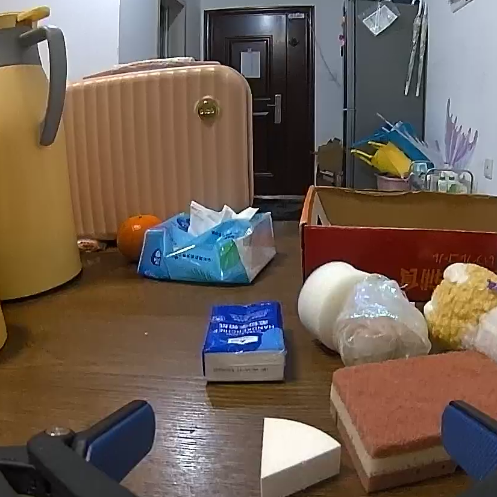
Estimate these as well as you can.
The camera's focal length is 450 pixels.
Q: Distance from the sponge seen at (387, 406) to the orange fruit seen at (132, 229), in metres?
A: 0.400m
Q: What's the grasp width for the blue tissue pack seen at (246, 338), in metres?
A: 0.052m
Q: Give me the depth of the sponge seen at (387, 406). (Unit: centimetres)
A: 21.5cm
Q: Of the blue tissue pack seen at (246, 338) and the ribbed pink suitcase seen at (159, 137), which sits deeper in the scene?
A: The ribbed pink suitcase
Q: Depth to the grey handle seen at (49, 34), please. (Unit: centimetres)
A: 33.3cm
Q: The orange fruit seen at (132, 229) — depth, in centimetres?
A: 50.6cm
